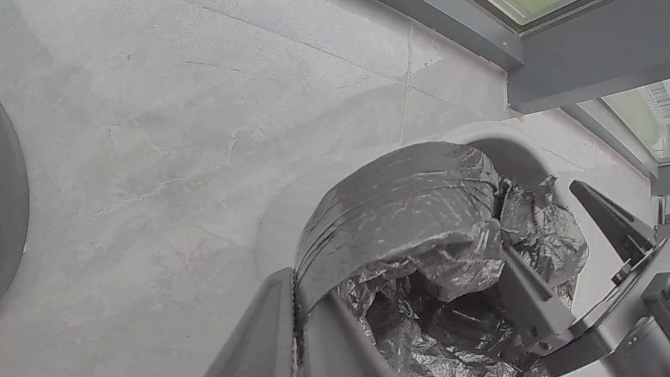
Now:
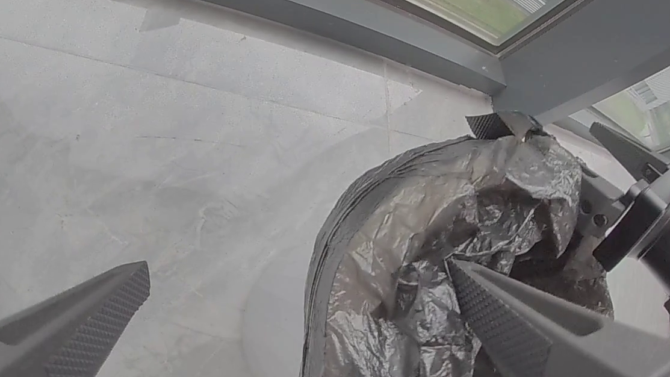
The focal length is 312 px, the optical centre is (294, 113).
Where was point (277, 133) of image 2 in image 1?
[307, 73]
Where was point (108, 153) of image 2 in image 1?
[155, 73]
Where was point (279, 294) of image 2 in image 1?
[292, 213]
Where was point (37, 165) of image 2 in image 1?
[90, 79]
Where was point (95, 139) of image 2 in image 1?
[145, 60]
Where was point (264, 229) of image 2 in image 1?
[286, 155]
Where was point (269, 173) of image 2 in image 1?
[296, 107]
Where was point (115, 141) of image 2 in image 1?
[163, 63]
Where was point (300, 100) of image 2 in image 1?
[330, 46]
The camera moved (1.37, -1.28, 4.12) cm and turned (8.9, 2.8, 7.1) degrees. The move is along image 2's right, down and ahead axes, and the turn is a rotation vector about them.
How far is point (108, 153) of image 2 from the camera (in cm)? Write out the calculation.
Same point in image 1: (155, 73)
Lens distortion: too large to triangulate
Depth by eye ≈ 28.2 cm
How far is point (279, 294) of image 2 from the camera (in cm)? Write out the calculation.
Same point in image 1: (292, 213)
Lens distortion: too large to triangulate
Depth by eye ≈ 29.1 cm
